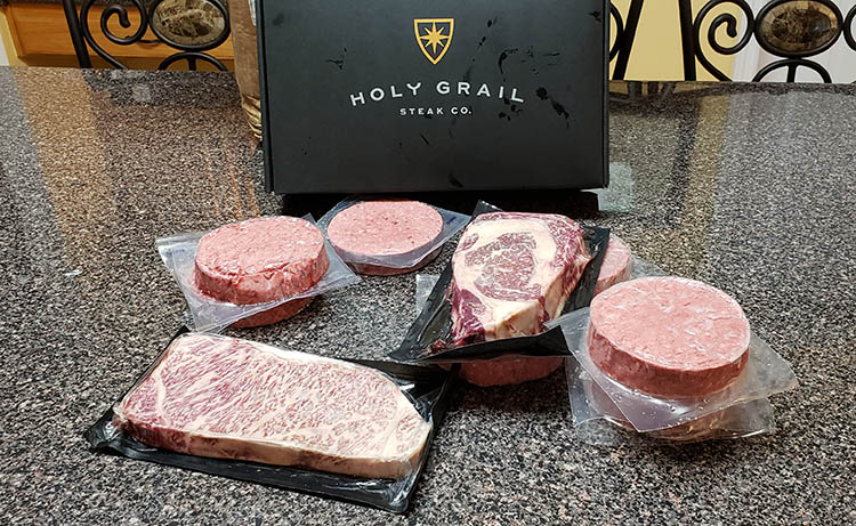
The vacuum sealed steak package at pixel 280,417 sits 28 inches from the camera.
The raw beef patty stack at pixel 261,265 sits 34 inches from the camera.
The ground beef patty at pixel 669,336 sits 29 inches from the camera.
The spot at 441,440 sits 29 inches from the camera.
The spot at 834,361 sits 31 inches from the camera.
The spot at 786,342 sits 32 inches from the camera.
